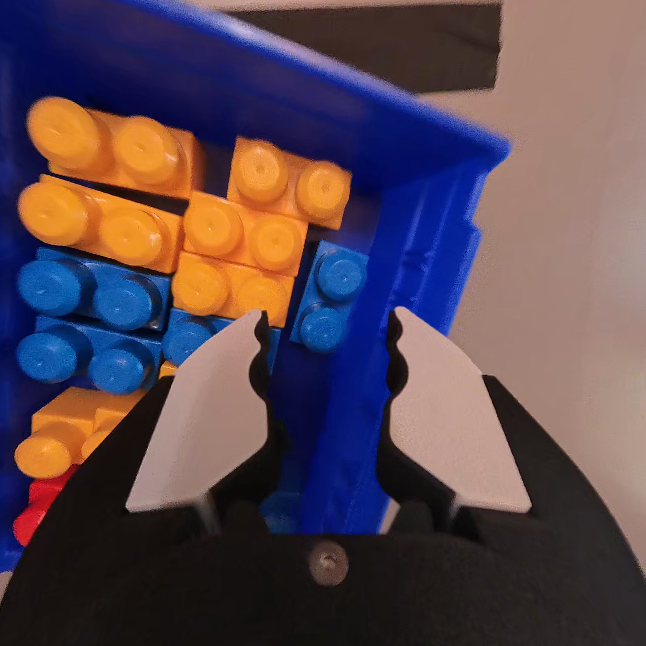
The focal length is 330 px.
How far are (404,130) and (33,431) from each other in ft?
0.830

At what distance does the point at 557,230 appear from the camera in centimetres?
25.9

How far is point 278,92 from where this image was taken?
0.437 ft

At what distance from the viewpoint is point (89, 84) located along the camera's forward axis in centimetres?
16.0

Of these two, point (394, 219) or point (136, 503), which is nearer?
point (136, 503)

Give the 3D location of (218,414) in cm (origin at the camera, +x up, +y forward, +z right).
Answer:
(-2.2, 7.9, -2.5)

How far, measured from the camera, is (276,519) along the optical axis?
0.217 meters

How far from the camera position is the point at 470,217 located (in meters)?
0.143

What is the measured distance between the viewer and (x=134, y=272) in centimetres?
17.6

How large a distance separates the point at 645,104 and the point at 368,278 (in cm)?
25.1

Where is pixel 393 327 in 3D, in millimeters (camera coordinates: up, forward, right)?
(-2, 122, 27)

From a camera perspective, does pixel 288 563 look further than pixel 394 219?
No

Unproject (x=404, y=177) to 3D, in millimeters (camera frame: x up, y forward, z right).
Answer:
(82, 187, 47)

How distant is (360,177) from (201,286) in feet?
0.376

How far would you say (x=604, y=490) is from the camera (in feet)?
1.124

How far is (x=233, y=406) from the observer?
3.20 inches

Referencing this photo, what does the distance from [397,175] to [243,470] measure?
0.176 meters

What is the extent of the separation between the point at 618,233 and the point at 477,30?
0.636 ft

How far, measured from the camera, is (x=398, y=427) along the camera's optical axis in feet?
0.247

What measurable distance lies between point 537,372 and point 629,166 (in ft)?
0.580
